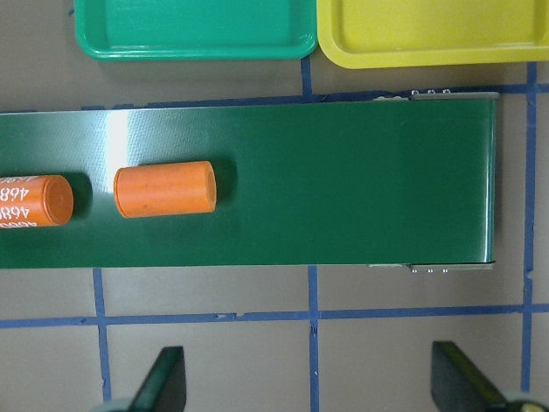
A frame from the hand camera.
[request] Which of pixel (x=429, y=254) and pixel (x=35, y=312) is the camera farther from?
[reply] Pixel (x=35, y=312).
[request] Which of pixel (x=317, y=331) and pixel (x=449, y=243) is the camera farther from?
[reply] Pixel (x=317, y=331).
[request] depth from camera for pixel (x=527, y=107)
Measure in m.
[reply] 0.431 metres.
